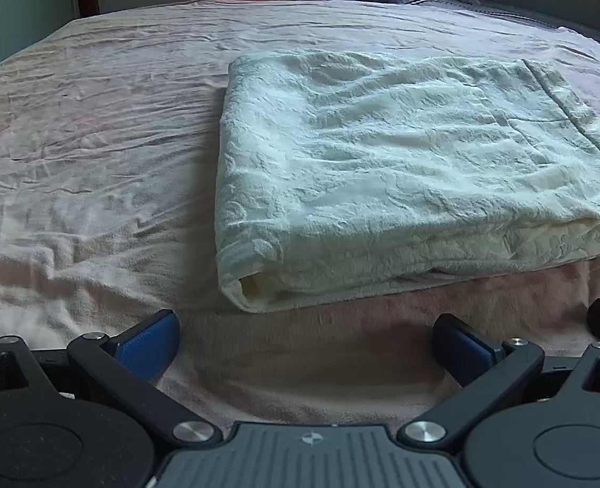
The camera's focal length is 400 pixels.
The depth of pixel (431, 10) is 24.7 in.
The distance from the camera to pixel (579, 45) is 21.8 in.
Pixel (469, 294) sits 6.1 in from the camera.
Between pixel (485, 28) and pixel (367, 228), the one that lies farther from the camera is pixel (485, 28).
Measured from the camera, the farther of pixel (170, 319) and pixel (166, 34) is pixel (166, 34).
